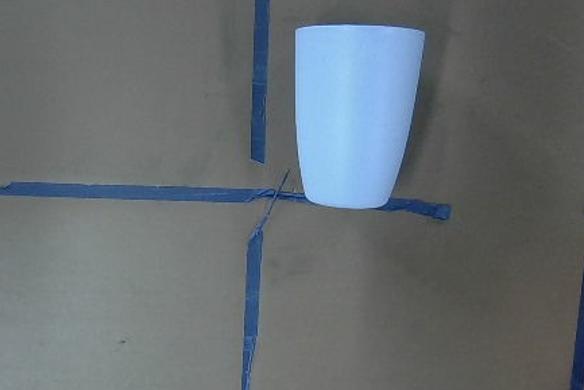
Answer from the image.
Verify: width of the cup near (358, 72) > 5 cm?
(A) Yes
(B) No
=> A
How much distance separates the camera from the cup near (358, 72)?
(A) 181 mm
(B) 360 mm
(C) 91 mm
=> B
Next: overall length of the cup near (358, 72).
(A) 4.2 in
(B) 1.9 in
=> A
